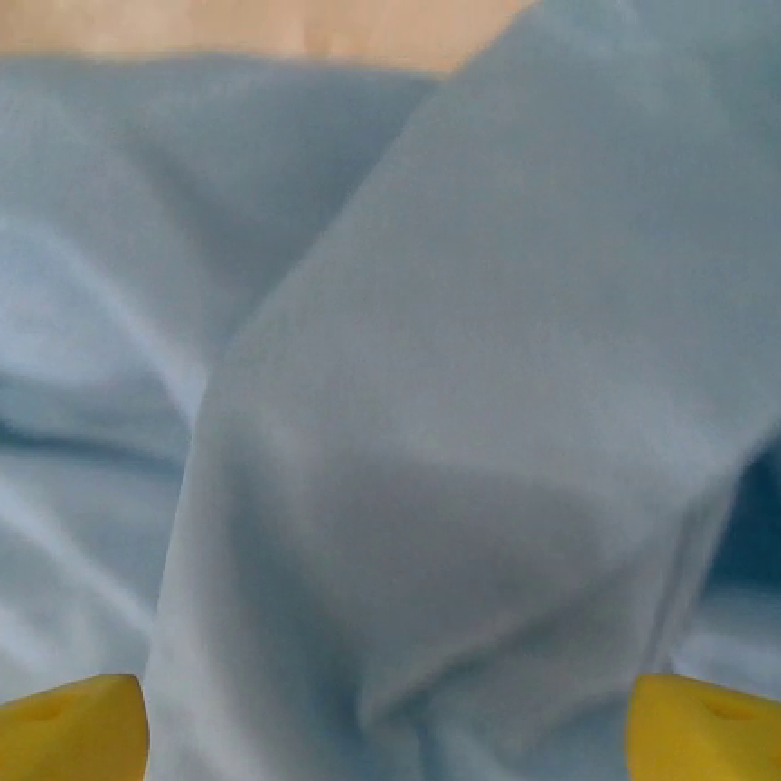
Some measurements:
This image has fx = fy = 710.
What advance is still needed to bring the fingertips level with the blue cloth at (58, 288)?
3.5 in.

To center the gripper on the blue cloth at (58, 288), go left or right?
Left.

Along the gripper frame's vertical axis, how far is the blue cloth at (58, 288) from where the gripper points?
Up: 1.4 in.

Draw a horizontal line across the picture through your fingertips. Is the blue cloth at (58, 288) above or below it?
Above.

